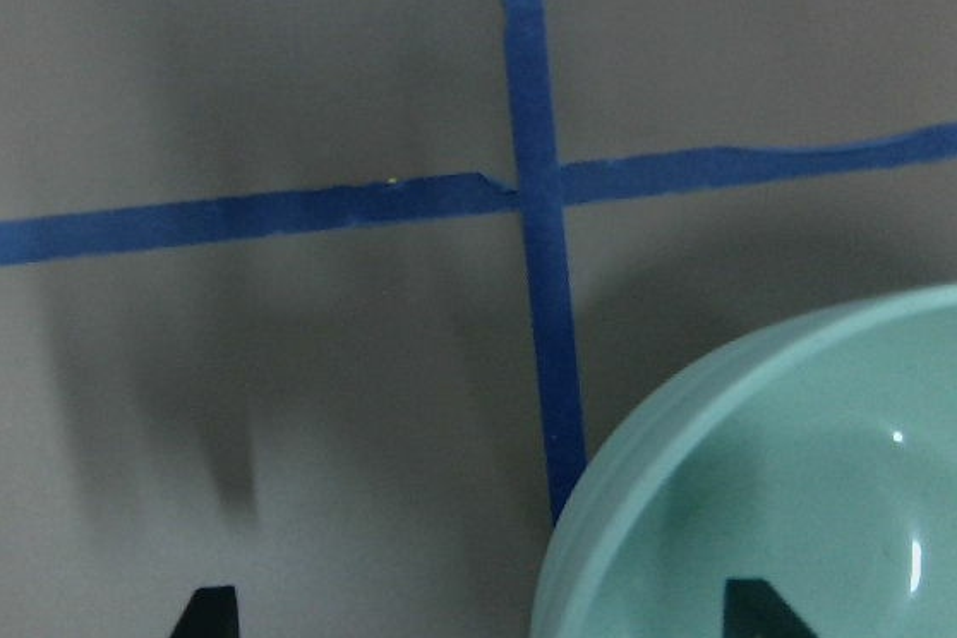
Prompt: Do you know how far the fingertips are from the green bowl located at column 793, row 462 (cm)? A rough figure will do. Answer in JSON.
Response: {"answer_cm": 8}

